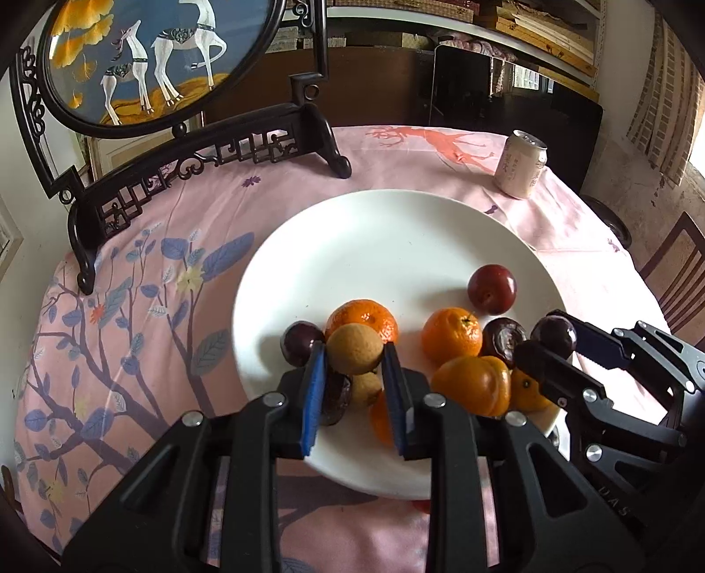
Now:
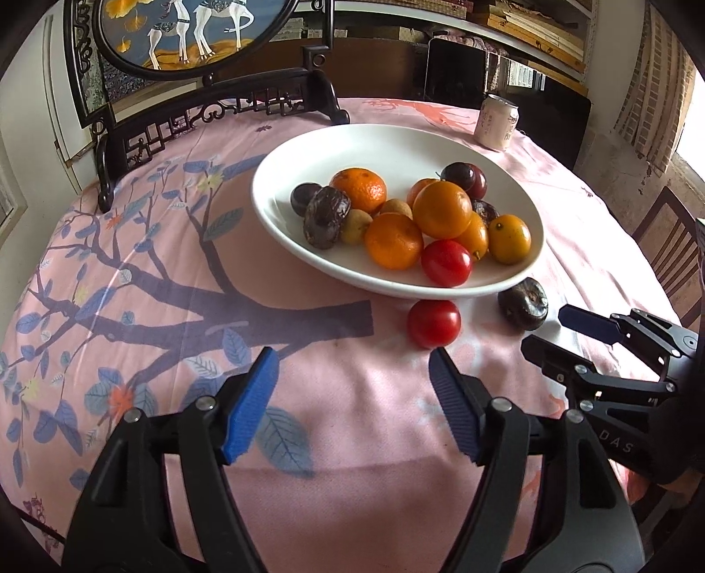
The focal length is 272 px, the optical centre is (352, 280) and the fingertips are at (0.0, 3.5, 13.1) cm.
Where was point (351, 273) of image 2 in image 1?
[352, 482]
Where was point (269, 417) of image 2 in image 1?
[286, 564]
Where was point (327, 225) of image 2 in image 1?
[326, 415]
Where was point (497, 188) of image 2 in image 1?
[525, 282]
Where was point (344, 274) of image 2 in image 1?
[345, 483]
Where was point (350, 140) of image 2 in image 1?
[354, 216]
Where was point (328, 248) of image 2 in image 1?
[332, 425]
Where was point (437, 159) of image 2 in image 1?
[456, 238]
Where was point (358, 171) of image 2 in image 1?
[362, 311]
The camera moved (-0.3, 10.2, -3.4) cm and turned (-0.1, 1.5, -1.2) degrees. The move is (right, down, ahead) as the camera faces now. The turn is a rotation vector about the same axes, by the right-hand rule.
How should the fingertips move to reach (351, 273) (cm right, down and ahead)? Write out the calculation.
Match in image 1: (352, 482)
Lens distortion: too large to triangulate
Depth ~ 13.8 cm
Right of the camera = (x - centre x) * depth / focal length = (351 - 352) * 13.8 / 272 = -0.1 cm
Down from the camera = (y - centre y) * depth / focal length = (273 - 280) * 13.8 / 272 = -0.4 cm
From the fingertips = (right, down, depth) - fingertips = (-0.1, -0.4, 13.8) - (0.0, 3.5, 13.1) = (-0.1, -3.9, 0.7) cm
Between the fingers? no
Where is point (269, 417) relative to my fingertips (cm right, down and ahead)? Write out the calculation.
Match in image 1: (286, 564)
Lens distortion: too large to triangulate
Depth ~ 12.6 cm
Right of the camera ~ -4.4 cm
Down from the camera ~ 7.3 cm
From the fingertips = (right, down, depth) - fingertips = (-4.4, 7.3, 12.6) - (0.0, 3.5, 13.1) = (-4.4, 3.8, -0.5) cm
Between the fingers? no
